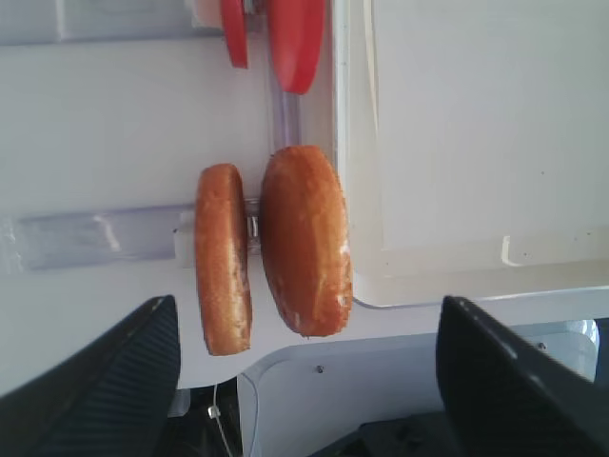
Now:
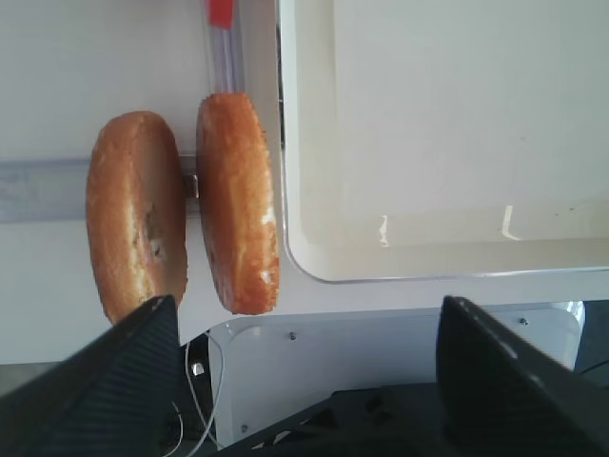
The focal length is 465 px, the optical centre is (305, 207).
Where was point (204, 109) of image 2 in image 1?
[277, 160]
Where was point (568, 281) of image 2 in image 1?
[588, 301]
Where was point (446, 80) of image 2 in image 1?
[472, 126]
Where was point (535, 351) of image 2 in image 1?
on the gripper
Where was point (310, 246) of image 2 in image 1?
[356, 276]
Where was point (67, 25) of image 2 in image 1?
[148, 91]
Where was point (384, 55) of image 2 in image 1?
[418, 107]
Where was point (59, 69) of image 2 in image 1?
[140, 129]
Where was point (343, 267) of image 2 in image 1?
[388, 294]
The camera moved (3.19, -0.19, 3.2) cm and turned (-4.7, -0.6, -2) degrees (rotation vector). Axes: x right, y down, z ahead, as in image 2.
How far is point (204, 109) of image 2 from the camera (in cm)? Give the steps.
In image 1: (277, 160)
Lens distortion: small
Without the rotation = (277, 160) rotated by (4.7, 0.6, 2) degrees = (284, 120)
Shift in x = 284 - 204 = 80 px
Pixels from centre = 284 - 305 = -21 px
Depth = (focal length × move right - pixels from centre × move ahead) / shift = (465 × 3.19 - (-21) × 3.2) / 80 = (1483.35 - (-67.2)) / 80 = 1550.55 / 80 = 19.4 cm
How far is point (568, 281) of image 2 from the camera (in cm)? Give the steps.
In image 1: (588, 301)
Lens distortion: small
Without the rotation = (588, 301) rotated by (4.7, 0.6, 2) degrees = (588, 272)
Shift in x = 588 - 568 = 20 px
Pixels from centre = 588 - 305 = 283 px
Depth = (focal length × move right - pixels from centre × move ahead) / shift = (465 × 3.19 - 283 × 3.2) / 20 = (1483.35 - 905.6) / 20 = 577.75 / 20 = 28.9 cm
